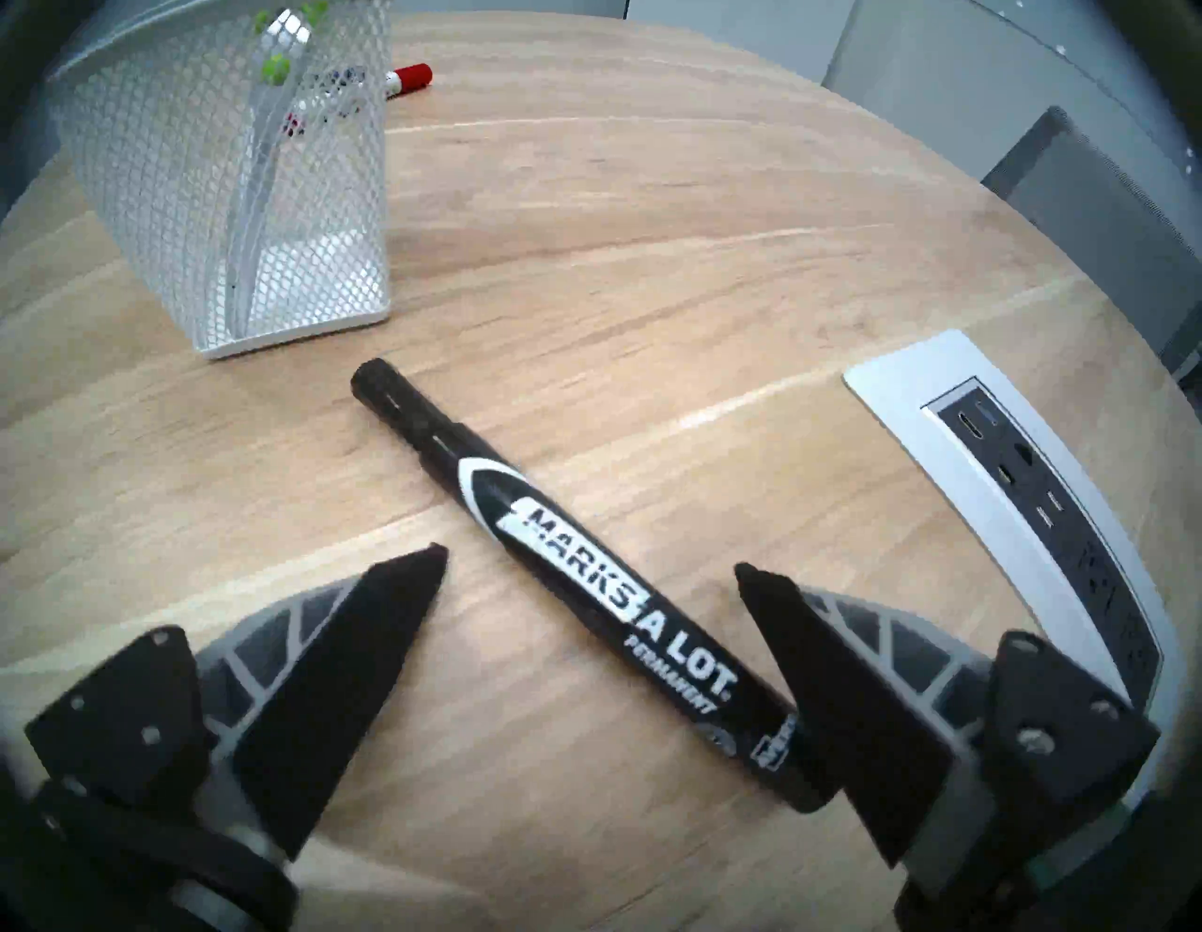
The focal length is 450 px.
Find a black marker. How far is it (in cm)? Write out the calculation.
Position in the image: (732, 707)
Opposite edges: (571, 610), (615, 558)
Span in the image = √((615 − 571)² + (610 − 558)²) = 68 px
Real span ≈ 1.5 cm
Distance from the camera = focal length × real span ÷ span in the image = 450 × 1.5 ÷ 68 = 9.9 cm
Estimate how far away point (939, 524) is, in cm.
15.4
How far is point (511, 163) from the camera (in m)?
0.251
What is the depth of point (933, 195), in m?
0.386
